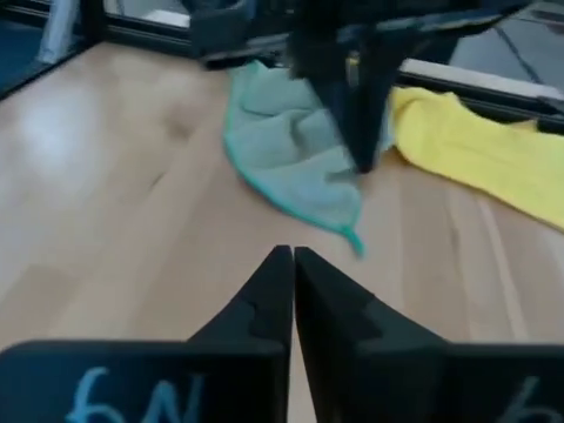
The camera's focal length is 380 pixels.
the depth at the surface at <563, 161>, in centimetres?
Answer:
The camera is 45.4 centimetres from the surface at <563, 161>.
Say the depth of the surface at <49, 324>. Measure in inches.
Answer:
Around 9.8 inches.
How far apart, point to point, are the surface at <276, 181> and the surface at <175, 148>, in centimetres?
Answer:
Best guess: 12.9 centimetres.
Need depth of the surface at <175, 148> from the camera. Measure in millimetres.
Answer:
The camera is 416 millimetres from the surface at <175, 148>.
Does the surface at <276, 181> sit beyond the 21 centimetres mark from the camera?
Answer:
yes
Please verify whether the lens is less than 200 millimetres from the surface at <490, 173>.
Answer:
no
